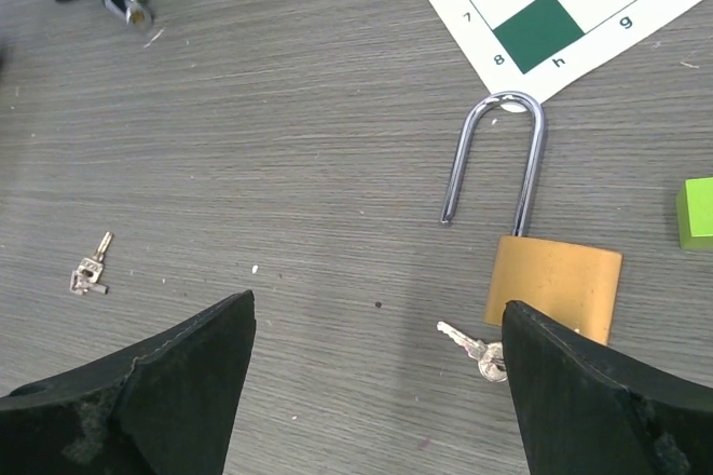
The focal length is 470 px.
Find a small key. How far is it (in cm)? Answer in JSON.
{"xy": [88, 270], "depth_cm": 36.4}
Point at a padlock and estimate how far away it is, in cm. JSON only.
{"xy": [559, 275], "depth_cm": 21.7}
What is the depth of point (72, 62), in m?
0.436
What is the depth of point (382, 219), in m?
0.276
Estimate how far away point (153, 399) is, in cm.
8.6
